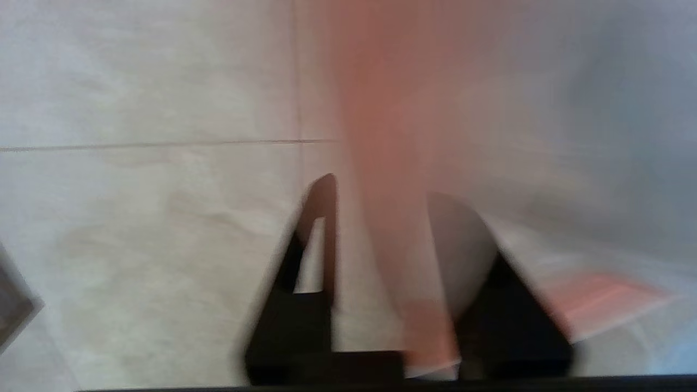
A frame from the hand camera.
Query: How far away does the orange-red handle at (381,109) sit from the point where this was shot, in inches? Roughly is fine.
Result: 11
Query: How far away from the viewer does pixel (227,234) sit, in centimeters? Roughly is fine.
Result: 35
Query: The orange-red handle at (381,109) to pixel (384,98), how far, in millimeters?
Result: 8
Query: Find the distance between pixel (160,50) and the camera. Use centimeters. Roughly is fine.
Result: 28
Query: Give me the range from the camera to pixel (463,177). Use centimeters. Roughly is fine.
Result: 30
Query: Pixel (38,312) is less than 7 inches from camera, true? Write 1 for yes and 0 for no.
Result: 0
